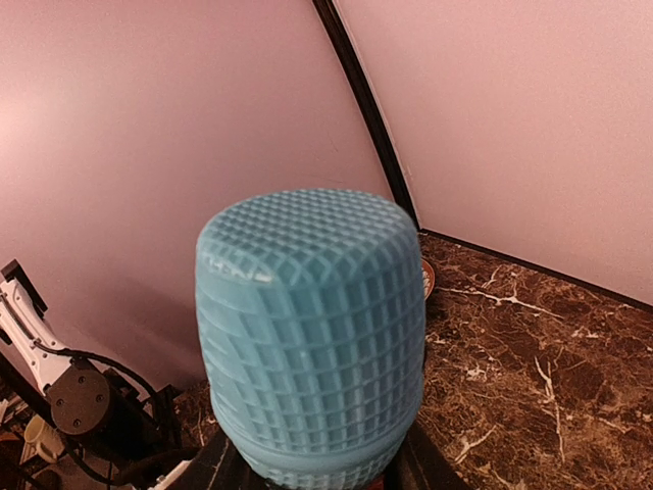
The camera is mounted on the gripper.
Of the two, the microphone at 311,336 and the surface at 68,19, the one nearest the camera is the microphone at 311,336.
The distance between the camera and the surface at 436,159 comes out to 70.2 centimetres.
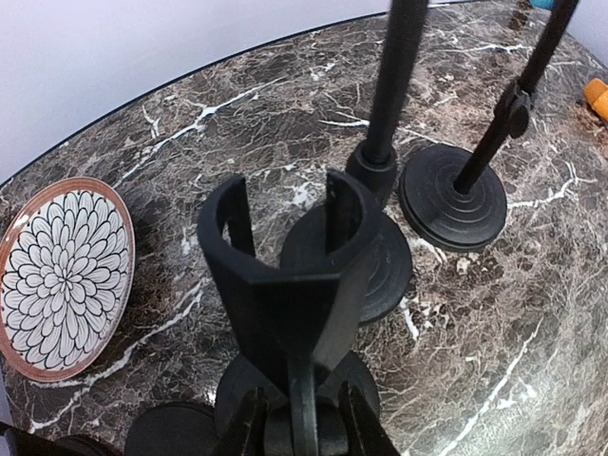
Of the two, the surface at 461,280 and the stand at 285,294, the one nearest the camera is the stand at 285,294.
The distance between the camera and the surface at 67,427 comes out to 21.7 centimetres.
